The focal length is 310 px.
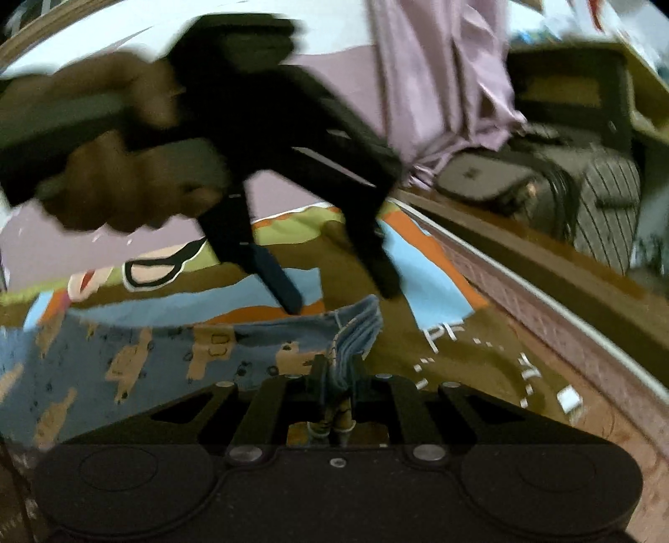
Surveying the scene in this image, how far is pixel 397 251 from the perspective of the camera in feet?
0.970

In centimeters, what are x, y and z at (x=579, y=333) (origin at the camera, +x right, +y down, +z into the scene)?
(21.3, 4.1, 21.4)

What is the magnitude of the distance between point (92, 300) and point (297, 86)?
0.456 meters

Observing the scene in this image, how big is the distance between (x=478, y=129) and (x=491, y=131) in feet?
0.078

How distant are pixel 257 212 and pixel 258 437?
1.797ft

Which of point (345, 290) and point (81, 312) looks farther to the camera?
point (81, 312)

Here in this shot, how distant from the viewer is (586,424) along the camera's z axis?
14.4cm

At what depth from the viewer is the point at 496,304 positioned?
0.277 meters

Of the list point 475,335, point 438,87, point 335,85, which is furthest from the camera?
point 335,85

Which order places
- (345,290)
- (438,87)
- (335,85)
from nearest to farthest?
(345,290) < (438,87) < (335,85)

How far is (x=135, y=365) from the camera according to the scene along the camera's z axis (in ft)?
0.781

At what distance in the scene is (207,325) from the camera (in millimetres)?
275

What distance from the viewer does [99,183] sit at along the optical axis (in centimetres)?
7.9

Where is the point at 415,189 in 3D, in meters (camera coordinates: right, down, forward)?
(0.141, -0.180, 0.546)

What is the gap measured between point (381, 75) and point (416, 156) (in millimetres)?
181

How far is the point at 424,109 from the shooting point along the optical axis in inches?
18.48

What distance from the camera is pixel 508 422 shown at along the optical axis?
0.061 metres

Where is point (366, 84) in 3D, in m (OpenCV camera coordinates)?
(0.051, -0.387, 0.502)

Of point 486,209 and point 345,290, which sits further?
point 486,209

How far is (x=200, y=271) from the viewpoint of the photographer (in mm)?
392

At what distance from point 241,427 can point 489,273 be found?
1.062 ft

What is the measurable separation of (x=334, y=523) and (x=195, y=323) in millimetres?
289

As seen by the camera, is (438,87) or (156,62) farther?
(438,87)
